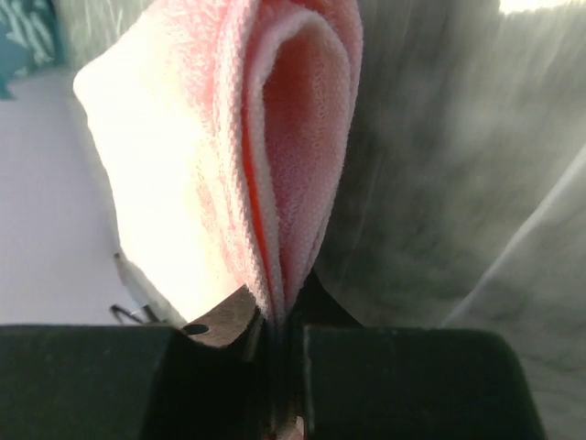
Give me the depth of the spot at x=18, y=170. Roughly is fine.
60 centimetres

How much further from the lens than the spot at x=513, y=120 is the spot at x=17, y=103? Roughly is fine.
49 centimetres

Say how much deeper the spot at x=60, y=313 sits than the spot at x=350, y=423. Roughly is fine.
68 centimetres

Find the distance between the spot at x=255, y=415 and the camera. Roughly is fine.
7 centimetres

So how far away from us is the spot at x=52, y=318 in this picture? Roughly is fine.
70 centimetres

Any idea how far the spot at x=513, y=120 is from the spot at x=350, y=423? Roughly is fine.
7 centimetres

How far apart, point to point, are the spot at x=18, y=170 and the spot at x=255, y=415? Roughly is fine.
71 centimetres

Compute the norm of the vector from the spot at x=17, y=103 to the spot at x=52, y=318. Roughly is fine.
40 centimetres

